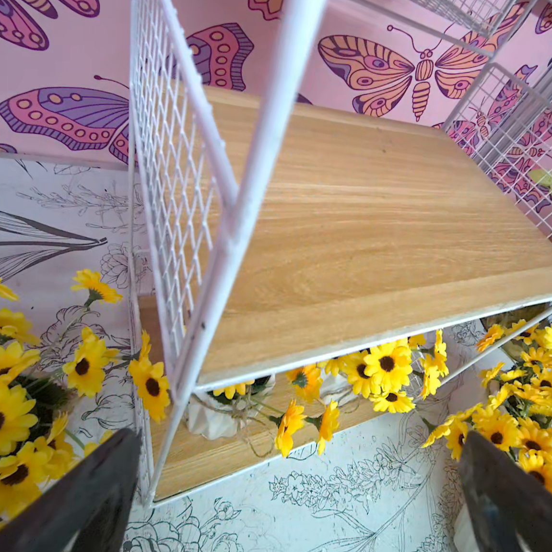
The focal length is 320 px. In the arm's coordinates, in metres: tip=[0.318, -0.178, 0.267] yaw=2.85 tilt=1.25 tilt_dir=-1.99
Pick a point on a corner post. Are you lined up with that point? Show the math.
Corner post: at (220, 283)
Spot straight below the gripper: (187, 541)
Gap right in the image ≈ -0.035 m (measured parallel to the ground, though from here the point appears right of the landing spot)
Gap up in the image ≈ 0.013 m
Image right, in the arm's axes = (cos(yaw), sin(yaw)) = (cos(2.85), sin(2.85)) = (-0.958, 0.287)
Image up, in the arm's axes = (-sin(yaw), cos(yaw)) = (-0.287, -0.958)
Move = gap right * image right + gap up * image up = -0.035 * (-0.958, 0.287) + 0.013 * (-0.287, -0.958) = (0.030, -0.022) m
New position = tip + move = (0.318, -0.178) + (0.030, -0.022) = (0.348, -0.200) m
Length of the move = sqrt(0.030^2 + (-0.022)^2) = 0.037 m
Lined up (within 0.02 m)? 0.037 >= 0.02, so no
